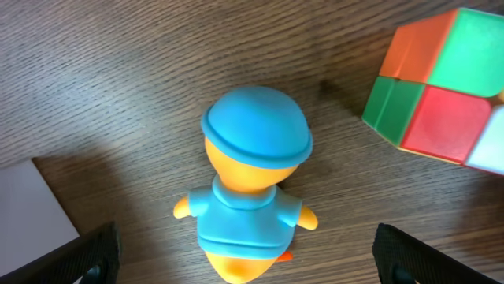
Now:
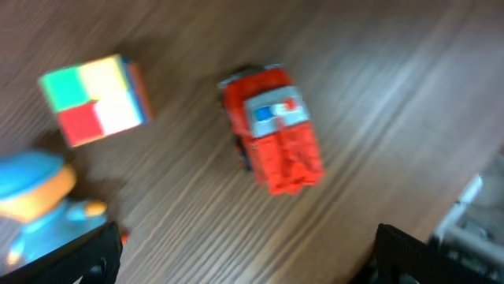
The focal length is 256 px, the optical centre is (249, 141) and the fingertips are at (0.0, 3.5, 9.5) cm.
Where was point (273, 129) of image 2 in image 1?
out of view
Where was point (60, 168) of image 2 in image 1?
[304, 159]
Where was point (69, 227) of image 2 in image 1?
[271, 229]
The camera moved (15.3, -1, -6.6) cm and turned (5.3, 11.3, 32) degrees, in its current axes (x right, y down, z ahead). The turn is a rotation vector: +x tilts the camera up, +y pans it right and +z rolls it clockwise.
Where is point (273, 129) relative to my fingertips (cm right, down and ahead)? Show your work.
In image 1: out of view, so can't triangulate
Estimated depth ≈ 18.3 cm
Right of the camera = (x - centre x) × depth / focal length = (273 - 249) × 18.3 / 256 = 1.7 cm
Down from the camera = (y - centre y) × depth / focal length = (129 - 141) × 18.3 / 256 = -0.9 cm
From the fingertips = (right, down, depth) - fingertips = (1.7, -0.9, 18.3) - (0.0, 3.5, 9.5) = (1.7, -4.4, 8.8) cm
Would the fingertips close on that exact spot? no
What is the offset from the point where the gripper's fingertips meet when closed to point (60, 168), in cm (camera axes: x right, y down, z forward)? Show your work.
In image 1: (304, 159)
Lens distortion: small
With the camera's turn undone = (304, 159) rotated by (-5.3, -11.3, -32) degrees = (263, 163)
Parallax in x = 263 - 60 = 203 px
Pixels from centre = 263 - 249 = 14 px
Depth = (focal length × move right - pixels from centre × move ahead) / parallax = (256 × 15.3 - 14 × (-6.6)) / 203 = (3916.8 - (-92.4)) / 203 = 4009.2 / 203 = 19.7 cm
Right of the camera ≈ -14.7 cm
Down from the camera ≈ 2.1 cm
From the fingertips = (right, down, depth) - fingertips = (-14.7, 2.1, 19.7) - (0.0, 3.5, 9.5) = (-14.7, -1.4, 10.2) cm
Would the fingertips close on that exact spot? no
